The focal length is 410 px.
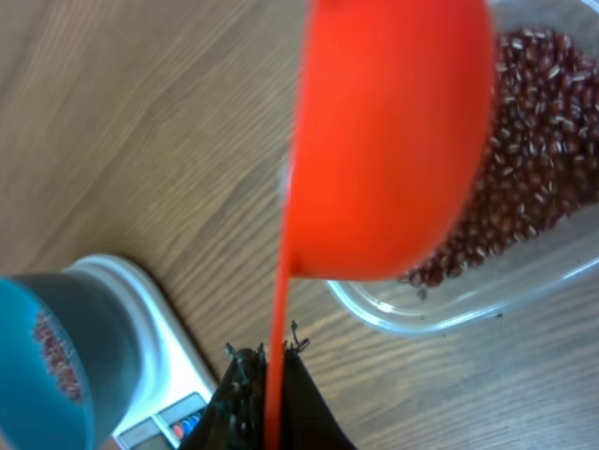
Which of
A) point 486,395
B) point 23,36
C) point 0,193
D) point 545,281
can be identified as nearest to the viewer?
point 545,281

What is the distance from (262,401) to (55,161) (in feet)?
1.37

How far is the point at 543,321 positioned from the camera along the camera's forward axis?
23.8 centimetres

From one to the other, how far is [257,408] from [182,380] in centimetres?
30.6

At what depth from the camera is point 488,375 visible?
0.840 feet

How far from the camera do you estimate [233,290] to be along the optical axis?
32.7cm

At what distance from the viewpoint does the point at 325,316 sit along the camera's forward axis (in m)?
0.30

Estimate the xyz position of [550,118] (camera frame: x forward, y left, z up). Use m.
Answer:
(0.193, -0.117, 0.050)

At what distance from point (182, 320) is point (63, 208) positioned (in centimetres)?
17.8

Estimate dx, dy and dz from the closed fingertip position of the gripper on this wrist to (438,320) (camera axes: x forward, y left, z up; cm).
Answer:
(9.4, -6.9, -0.9)

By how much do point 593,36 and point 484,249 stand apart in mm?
100

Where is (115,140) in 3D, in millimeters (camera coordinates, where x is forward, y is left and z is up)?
(354, 165, 76)

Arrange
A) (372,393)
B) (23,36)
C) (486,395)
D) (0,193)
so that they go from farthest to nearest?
(0,193)
(23,36)
(372,393)
(486,395)

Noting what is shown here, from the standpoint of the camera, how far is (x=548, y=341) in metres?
0.24

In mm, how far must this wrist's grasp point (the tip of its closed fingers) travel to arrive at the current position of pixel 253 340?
242

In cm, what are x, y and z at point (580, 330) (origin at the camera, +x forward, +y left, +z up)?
(23.1, -15.5, -5.8)

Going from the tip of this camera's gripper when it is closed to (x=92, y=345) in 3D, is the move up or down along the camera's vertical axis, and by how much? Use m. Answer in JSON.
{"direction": "down", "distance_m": 0.051}

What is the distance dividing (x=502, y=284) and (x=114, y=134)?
0.33 meters

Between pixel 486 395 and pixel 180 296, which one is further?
pixel 180 296

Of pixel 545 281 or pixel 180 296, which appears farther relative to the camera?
pixel 180 296

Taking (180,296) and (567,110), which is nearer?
(567,110)

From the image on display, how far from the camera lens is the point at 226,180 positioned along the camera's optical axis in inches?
12.26

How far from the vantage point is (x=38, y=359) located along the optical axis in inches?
14.74

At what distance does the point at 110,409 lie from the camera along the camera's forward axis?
289mm

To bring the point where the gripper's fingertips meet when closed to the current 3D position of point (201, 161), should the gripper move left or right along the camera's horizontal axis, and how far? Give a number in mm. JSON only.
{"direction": "left", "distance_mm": 73}

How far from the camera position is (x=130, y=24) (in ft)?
1.06

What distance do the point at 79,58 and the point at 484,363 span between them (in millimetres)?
406
